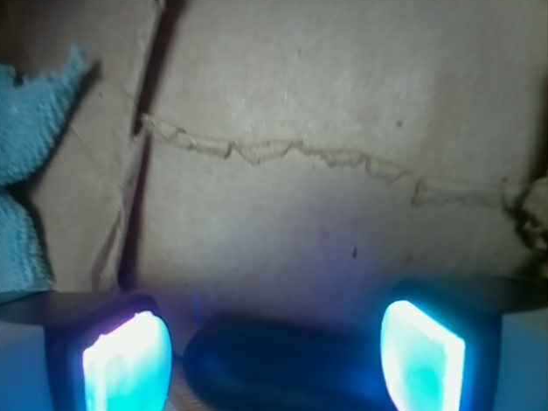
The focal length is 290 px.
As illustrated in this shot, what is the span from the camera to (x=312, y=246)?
8.0 centimetres

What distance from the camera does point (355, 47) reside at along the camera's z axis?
7.1cm

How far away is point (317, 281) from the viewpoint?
3.17 inches

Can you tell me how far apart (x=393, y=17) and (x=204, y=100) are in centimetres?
5.2

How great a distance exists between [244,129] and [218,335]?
5.9cm

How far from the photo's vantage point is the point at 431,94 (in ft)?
0.230

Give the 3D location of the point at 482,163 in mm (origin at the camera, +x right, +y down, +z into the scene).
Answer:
(51, -10, 70)

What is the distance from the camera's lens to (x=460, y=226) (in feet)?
0.239

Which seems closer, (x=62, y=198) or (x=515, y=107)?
(x=515, y=107)

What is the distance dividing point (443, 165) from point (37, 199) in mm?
122

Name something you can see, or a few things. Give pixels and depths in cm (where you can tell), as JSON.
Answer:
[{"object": "plastic pickle", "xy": [281, 365]}, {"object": "teal cloth", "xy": [25, 169], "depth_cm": 8.1}]

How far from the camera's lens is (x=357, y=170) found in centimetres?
7.5

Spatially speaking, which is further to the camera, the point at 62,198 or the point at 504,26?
the point at 62,198

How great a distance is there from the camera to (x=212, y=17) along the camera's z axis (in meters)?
0.075

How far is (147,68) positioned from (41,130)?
0.124 ft

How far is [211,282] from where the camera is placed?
0.277 ft

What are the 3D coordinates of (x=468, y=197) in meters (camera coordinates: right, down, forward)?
(0.049, -0.002, 0.071)
